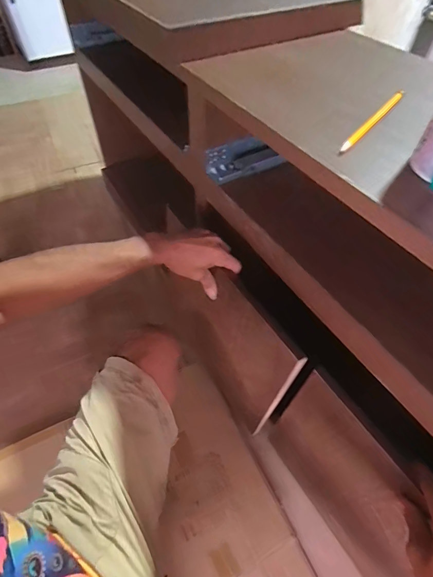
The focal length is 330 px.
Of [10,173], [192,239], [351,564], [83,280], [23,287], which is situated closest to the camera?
[23,287]

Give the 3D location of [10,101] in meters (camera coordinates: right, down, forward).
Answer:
(-1.204, -1.093, 1.906)

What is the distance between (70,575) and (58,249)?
1.201 ft

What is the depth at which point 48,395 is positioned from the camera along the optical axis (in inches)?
34.40

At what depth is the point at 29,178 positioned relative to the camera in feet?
4.50

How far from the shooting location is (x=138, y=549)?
1.463ft

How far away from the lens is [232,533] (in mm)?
676

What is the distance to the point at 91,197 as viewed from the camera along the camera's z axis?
1341 millimetres

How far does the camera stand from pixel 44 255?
416 mm

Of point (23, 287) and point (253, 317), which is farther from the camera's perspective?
point (253, 317)

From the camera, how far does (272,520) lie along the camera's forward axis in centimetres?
68.0

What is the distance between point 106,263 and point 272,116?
41.5 cm

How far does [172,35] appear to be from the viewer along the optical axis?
388 millimetres

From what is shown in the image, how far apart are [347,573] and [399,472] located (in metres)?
0.45

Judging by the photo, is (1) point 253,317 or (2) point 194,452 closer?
(1) point 253,317

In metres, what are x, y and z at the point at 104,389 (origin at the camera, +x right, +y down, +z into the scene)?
(-0.187, 0.169, 0.547)

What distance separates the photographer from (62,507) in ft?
1.47

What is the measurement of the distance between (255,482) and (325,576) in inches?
8.85

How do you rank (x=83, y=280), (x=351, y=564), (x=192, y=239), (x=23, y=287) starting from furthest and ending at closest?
(x=351, y=564), (x=192, y=239), (x=83, y=280), (x=23, y=287)

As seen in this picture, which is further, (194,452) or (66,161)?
(66,161)

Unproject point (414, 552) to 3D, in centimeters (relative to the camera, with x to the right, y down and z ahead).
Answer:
(21.5, 28.6, 35.4)

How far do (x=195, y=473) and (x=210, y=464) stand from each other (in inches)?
1.50

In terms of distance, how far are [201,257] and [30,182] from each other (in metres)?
1.22
